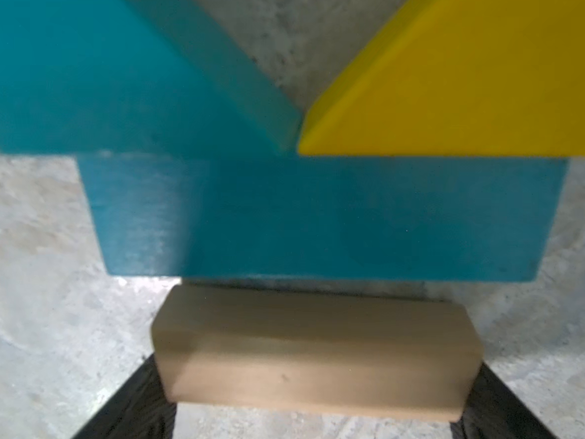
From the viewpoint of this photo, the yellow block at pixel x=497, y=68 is 0.05m away.
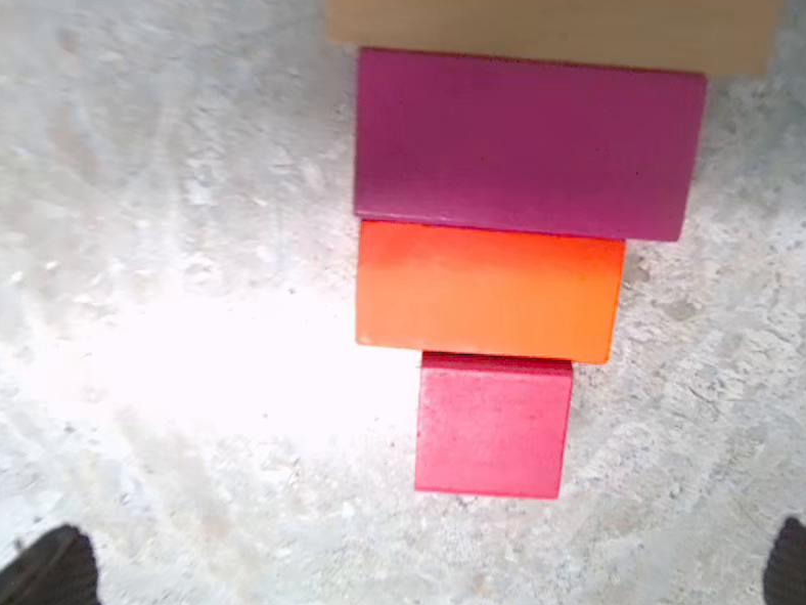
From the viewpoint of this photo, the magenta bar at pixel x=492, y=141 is 0.12m away.
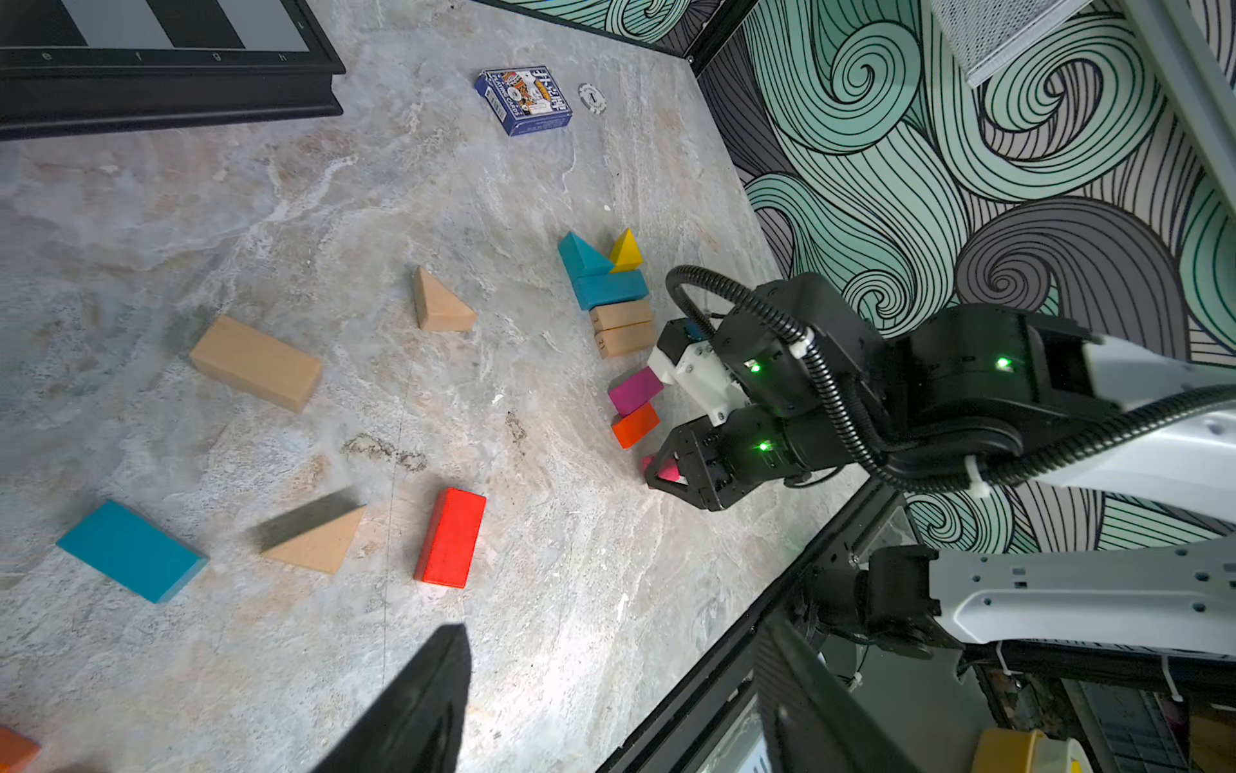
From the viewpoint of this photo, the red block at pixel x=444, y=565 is 0.29m away.
